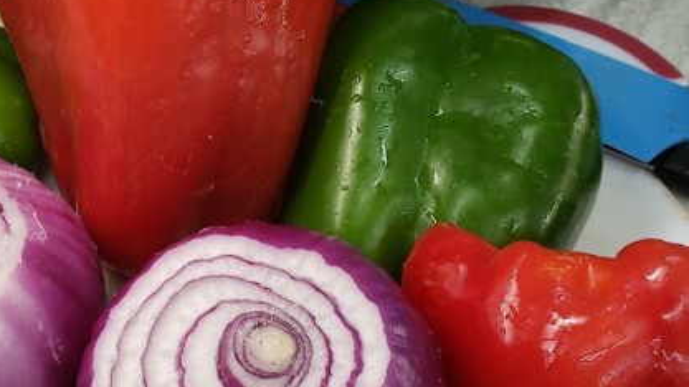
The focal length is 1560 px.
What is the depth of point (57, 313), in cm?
39.3
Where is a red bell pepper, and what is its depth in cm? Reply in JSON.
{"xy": [167, 40], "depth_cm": 42.5}
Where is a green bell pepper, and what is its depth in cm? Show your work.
Location: (441, 133)
Opposite edges: (306, 123), (600, 146)
Size in the image = √((600 − 306)² + (146 − 123)²) = 295 px
Real size ≈ 8.5 cm
Depth = focal length × real size ÷ size in the image = 1560 × 8.5 ÷ 295 = 44.9 cm
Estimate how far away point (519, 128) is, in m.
0.448
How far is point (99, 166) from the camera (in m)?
0.438
